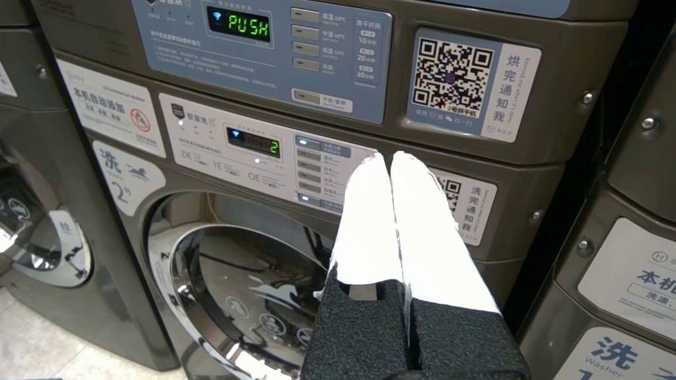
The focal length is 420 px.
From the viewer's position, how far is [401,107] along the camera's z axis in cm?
38.9

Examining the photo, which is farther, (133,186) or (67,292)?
(67,292)

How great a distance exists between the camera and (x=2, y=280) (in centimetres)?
135.2

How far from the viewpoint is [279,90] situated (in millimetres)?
427

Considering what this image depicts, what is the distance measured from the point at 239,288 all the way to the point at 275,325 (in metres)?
0.092

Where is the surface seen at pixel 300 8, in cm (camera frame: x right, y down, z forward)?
(-3.2, -15.7, 36.6)

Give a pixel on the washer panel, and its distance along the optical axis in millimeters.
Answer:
(260, 150), 494 millimeters

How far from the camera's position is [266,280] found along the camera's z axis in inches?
27.16

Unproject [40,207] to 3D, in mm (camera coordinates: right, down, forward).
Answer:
(-622, 37, 910)

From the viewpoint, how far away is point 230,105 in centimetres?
47.1

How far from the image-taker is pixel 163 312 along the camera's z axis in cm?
91.9

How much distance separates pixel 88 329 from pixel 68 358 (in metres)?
0.122

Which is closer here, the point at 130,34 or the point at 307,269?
the point at 130,34

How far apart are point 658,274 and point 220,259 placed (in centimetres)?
58.9

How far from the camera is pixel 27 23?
0.618 metres

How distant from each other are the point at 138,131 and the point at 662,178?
0.582 meters

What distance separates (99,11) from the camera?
476 mm

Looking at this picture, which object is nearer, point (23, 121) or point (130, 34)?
point (130, 34)
